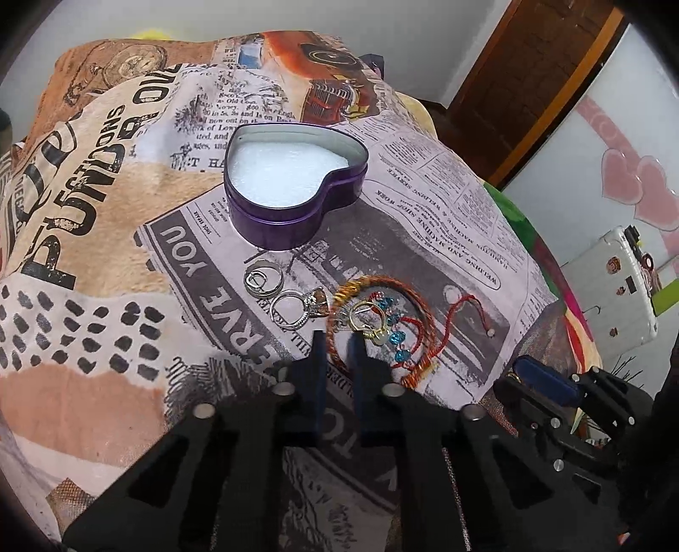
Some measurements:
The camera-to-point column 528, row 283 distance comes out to 17.5 centimeters.
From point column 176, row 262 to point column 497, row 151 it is 195.4 centimeters.
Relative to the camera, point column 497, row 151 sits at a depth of 143.1 centimeters.
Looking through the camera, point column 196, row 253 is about 13.7 centimeters away.
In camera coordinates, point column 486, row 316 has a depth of 14.7 centimeters.
